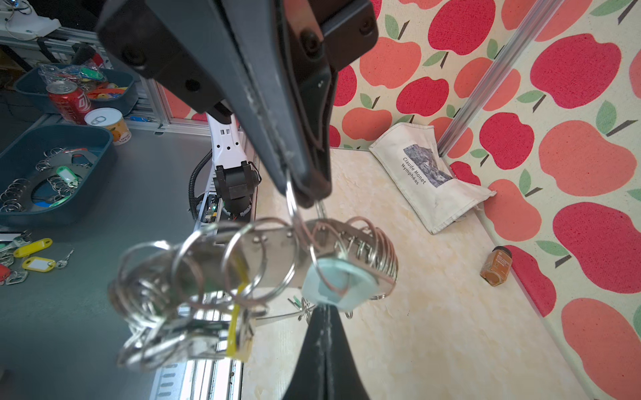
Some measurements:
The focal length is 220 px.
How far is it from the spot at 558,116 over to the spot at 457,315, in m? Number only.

0.542

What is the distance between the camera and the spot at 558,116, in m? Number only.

0.578

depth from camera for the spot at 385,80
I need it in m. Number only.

0.712

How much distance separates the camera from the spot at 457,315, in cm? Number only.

52.4

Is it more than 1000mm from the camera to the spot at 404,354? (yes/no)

no

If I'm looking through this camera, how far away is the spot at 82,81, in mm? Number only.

662

